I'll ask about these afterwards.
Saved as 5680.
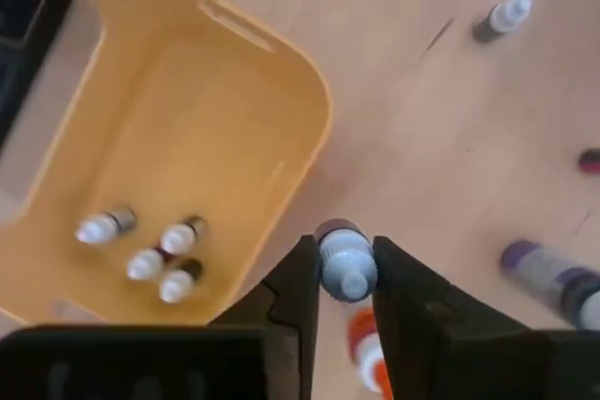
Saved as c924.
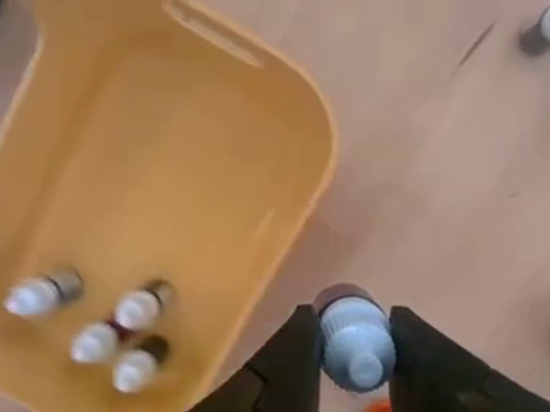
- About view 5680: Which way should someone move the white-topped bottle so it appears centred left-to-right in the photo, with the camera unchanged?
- right
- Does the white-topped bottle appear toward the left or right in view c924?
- left
